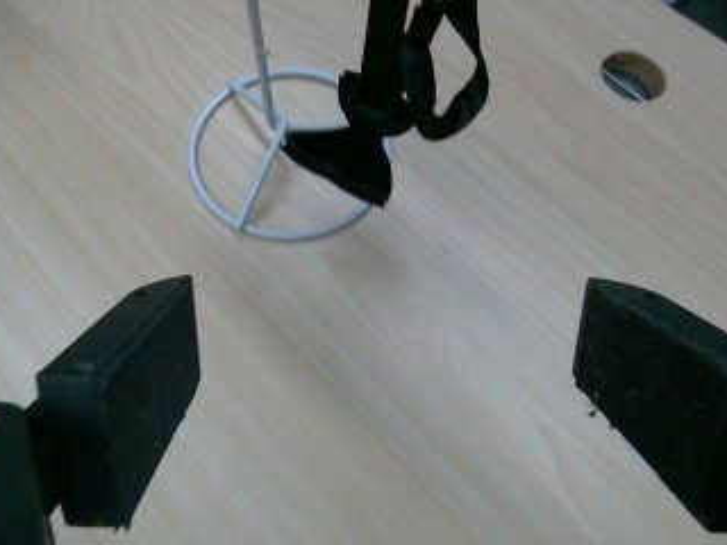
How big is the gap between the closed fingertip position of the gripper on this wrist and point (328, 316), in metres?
0.19

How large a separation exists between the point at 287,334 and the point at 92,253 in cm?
13.4

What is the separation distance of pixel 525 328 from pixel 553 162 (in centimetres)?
12.3

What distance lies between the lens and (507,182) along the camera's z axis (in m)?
0.34

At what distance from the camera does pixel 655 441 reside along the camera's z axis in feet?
0.26

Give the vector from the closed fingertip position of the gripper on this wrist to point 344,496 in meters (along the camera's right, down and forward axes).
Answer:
(-0.014, 0.114, 0.151)

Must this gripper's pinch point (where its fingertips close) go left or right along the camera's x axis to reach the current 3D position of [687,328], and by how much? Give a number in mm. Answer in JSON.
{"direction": "right", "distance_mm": 45}

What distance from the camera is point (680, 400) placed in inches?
2.90

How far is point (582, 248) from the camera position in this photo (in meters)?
0.33

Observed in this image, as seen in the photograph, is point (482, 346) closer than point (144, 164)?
Yes

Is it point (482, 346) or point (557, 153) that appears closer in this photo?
point (482, 346)

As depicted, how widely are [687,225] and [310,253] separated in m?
0.25

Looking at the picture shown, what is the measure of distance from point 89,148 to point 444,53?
266 millimetres

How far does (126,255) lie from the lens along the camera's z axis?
0.989 feet

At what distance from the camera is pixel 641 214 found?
13.32 inches

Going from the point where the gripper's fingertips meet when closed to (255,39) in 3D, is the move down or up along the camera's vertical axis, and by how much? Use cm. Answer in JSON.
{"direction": "up", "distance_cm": 12.4}

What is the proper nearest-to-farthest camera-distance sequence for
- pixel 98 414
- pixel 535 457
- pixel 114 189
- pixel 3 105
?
pixel 98 414 < pixel 535 457 < pixel 114 189 < pixel 3 105

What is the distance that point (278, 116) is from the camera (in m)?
0.31

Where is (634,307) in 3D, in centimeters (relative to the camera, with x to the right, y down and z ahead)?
(4.5, 0.6, 8.4)

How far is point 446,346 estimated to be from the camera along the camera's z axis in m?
0.30

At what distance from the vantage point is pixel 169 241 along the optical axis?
30.7 cm

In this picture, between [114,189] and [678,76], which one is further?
[678,76]

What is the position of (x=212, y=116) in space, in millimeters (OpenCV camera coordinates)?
(-106, -109, 342)

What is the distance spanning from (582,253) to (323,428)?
198mm

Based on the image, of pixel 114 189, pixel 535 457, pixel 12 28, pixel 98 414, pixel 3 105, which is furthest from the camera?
pixel 12 28

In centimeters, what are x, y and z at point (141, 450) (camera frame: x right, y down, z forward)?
(-3.3, 2.7, 7.2)

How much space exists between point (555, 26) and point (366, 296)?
0.27m
